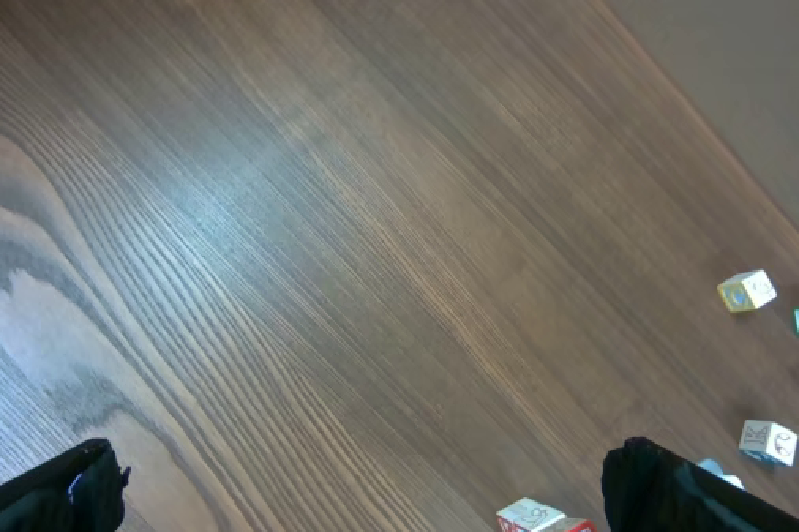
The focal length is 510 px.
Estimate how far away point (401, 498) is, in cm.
41.0
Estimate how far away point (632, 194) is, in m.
0.513
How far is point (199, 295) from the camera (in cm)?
40.5
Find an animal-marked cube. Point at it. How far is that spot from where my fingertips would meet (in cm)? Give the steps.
Where the fingertips would meet: pixel (364, 467), depth ≈ 9.5 cm
Animal-marked cube: pixel (768, 444), depth ≈ 46.1 cm
Forward = object depth − fingertip depth = 46.1 − 9.5 = 36.6 cm
Right of the fingertips ≈ 36.3 cm
Down from the fingertips ≈ 11.1 cm
Straight-line distance = √(forward² + right² + down²) = √(36.6² + 36.3² + 11.1²) = 52.7 cm
